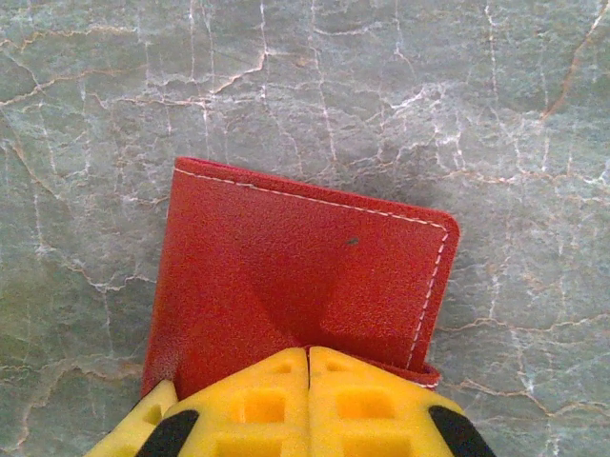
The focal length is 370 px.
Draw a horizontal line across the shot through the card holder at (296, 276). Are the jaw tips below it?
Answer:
Yes
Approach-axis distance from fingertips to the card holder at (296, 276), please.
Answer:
About 0.012 m
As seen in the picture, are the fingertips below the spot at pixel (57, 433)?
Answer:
No
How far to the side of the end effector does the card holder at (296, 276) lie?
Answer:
Left 0.003 m
